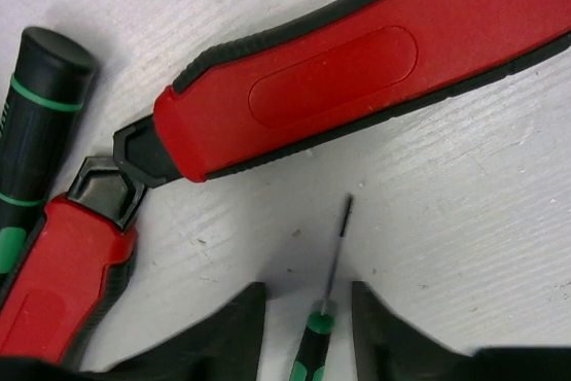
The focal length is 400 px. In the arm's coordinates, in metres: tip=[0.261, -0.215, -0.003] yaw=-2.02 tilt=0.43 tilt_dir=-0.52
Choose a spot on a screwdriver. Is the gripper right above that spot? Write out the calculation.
Screwdriver: pixel (48, 88)
Spot straight below the gripper: (306, 289)
Error right in the picture ≈ -0.064 m
Error up in the picture ≈ 0.072 m
Picture right, in the arm's axes = (cos(yaw), sin(yaw)) = (cos(-2.02), sin(-2.02)) = (-0.434, -0.901)
Picture up, in the arm's axes = (-sin(yaw), cos(yaw)) = (0.901, -0.434)
Move = error right · picture right + error up · picture up = -0.064 · (-0.434, -0.901) + 0.072 · (0.901, -0.434) = (0.093, 0.026) m
New position = tip + move = (0.261, -0.215) + (0.093, 0.026) = (0.354, -0.189) m
Distance to move = √(0.093² + 0.026²) = 0.097 m
Lined up (within 0.02 m)? 0.097 ≥ 0.02, so no
